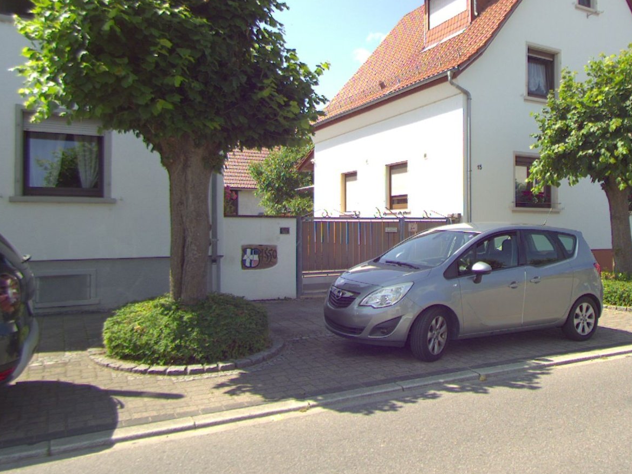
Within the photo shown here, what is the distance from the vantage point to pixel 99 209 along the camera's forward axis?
30.8ft

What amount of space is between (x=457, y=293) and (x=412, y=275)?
0.70m

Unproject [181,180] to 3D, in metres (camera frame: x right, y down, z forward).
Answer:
(-1.58, -0.64, 6.44)

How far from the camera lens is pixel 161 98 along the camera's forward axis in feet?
18.9

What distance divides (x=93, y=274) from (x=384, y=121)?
9.52 meters

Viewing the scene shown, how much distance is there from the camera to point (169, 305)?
650cm

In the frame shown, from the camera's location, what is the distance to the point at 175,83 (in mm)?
6268

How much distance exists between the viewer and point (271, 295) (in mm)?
10820

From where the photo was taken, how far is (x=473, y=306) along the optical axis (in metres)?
6.38

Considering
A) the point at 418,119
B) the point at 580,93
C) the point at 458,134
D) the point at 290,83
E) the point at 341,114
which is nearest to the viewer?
the point at 290,83

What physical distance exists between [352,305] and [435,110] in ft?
28.9

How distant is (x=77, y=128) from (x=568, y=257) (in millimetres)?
8115

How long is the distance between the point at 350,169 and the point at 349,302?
40.8 feet

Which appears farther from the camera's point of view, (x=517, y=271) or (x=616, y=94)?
(x=616, y=94)

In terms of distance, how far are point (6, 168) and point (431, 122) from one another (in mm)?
9528

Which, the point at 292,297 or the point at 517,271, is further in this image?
the point at 292,297

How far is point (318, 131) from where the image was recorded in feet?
65.3

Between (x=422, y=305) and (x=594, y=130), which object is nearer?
(x=422, y=305)

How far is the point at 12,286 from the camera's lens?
442cm

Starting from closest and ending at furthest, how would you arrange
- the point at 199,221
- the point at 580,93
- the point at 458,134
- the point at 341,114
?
1. the point at 199,221
2. the point at 580,93
3. the point at 458,134
4. the point at 341,114

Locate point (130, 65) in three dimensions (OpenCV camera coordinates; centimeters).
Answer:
(-197, -176, 584)

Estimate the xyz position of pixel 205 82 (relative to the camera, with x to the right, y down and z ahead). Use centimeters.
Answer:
(-125, -170, 618)

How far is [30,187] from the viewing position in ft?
30.2
